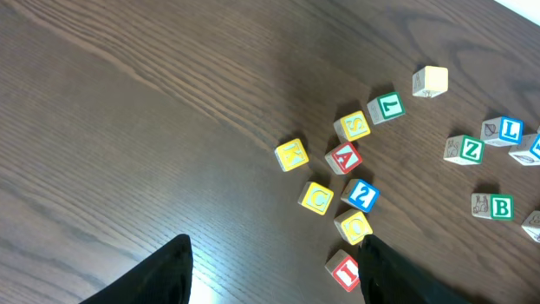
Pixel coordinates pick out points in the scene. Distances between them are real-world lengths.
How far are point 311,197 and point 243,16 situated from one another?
251 millimetres

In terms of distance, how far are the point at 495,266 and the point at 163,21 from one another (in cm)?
54.0

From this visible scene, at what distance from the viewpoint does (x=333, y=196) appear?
0.358 metres

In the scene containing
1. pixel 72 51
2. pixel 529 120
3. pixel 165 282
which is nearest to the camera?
pixel 165 282

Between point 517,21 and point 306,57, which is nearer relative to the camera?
point 306,57

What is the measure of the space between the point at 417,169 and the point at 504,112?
156mm

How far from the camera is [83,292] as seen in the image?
32.8 centimetres

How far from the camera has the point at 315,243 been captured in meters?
0.351

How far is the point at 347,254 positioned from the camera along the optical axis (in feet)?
1.077

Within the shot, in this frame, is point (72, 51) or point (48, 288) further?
point (72, 51)

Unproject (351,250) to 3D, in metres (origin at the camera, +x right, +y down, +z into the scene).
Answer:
(0.103, 0.124, 0.353)

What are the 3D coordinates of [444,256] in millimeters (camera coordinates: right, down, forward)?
(226, 136, 360)

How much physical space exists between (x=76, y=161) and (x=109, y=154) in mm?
40

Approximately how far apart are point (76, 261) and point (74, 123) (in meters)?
0.165

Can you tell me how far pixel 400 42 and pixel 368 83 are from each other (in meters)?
0.078

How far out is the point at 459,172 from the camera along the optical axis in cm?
37.2

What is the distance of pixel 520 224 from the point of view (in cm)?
37.1

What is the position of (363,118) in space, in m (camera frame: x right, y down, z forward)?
(0.113, -0.040, 0.339)

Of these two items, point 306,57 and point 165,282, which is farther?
point 306,57

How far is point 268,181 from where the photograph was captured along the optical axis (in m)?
0.354

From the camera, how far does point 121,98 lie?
1.155 feet

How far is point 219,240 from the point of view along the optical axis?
0.343m

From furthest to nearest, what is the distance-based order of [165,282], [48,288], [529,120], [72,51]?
[529,120], [72,51], [48,288], [165,282]
